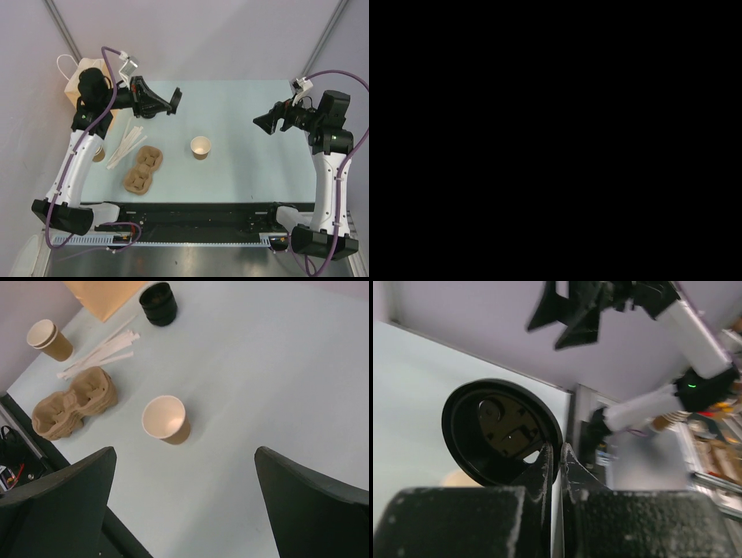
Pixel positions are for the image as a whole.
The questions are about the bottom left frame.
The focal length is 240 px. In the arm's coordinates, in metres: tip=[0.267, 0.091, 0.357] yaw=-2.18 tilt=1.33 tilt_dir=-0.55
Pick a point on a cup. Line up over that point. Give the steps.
Cup: pixel (166, 419)
Spot straight below the gripper: (237, 508)
Offset right in the picture ≈ -0.126 m
Offset up in the picture ≈ 0.177 m
Picture right, in the arm's axes = (cos(yaw), sin(yaw)) = (cos(-2.18), sin(-2.18)) = (-0.572, -0.820)
Picture up, in the arm's axes = (-sin(yaw), cos(yaw)) = (0.820, -0.572)
Move = offset right × picture right + offset up × picture up = -0.126 × (-0.572, -0.820) + 0.177 × (0.820, -0.572) = (0.217, 0.002) m
Goal = tip + move = (0.267, 0.091) + (0.217, 0.002) = (0.484, 0.093) m
Distance to move = √(0.217² + 0.002²) = 0.217 m
Lined up before moving (within 0.02 m)? 0.217 ≥ 0.02, so no
